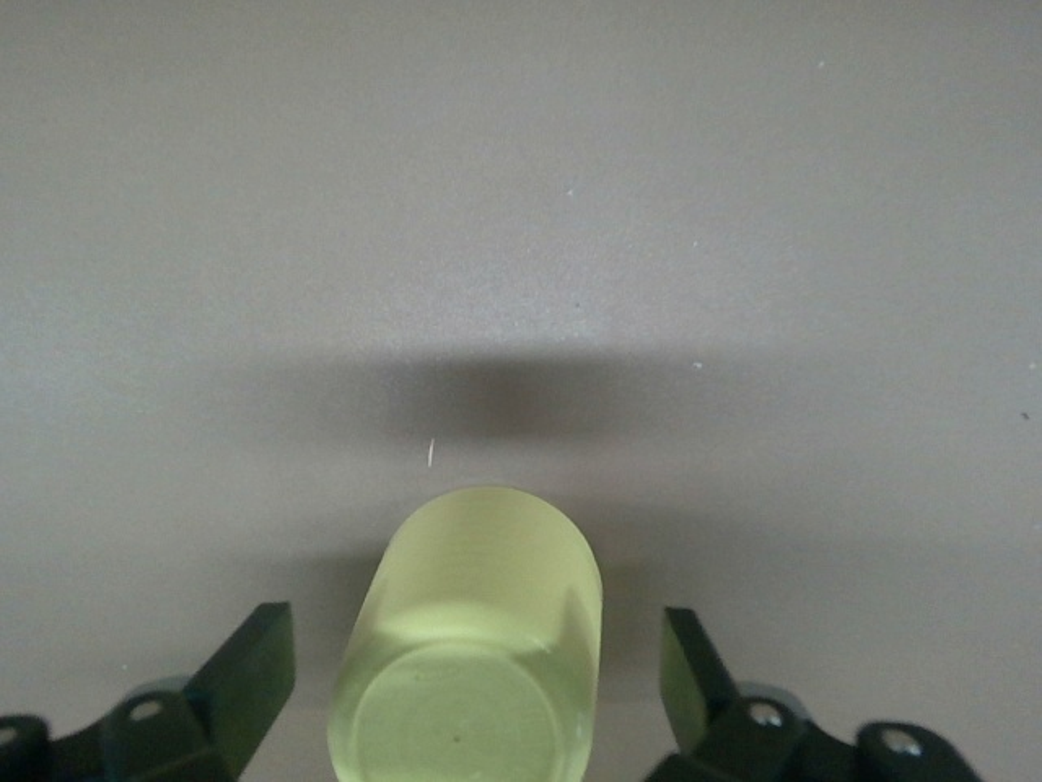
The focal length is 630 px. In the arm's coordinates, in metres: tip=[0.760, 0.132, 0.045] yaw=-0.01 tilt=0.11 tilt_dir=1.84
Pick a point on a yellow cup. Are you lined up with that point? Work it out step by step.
Yellow cup: pixel (472, 645)
Where the gripper would land: (483, 623)
Offset right in the picture: about 0.001 m
Offset up in the picture: about 0.008 m (measured in the arm's xy plane; from this camera angle, the point appears below the landing spot)
Picture right, in the arm's axes = (cos(yaw), sin(yaw)) = (cos(-0.01), sin(-0.01)) = (1.000, -0.010)
Picture up, in the arm's axes = (-sin(yaw), cos(yaw)) = (0.010, 1.000)
Move = offset right * picture right + offset up * picture up = 0.001 * (1.000, -0.010) + 0.008 * (0.010, 1.000) = (0.001, 0.008) m
New position = tip + move = (0.760, 0.132) + (0.001, 0.008) = (0.761, 0.140) m
Length of the move = sqrt(0.001^2 + 0.008^2) = 0.008 m
Lined up (within 0.02 m)? 0.008 < 0.02, so yes
